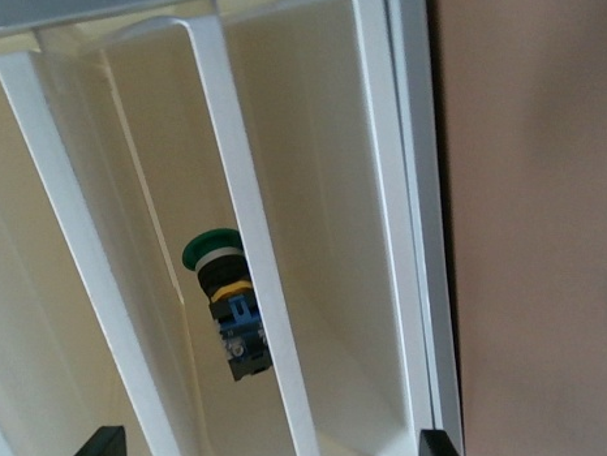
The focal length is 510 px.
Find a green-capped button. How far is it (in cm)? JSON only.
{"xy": [224, 301], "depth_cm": 26.0}
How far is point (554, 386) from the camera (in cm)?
19.5
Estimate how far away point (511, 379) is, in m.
0.224
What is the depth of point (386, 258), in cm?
26.6
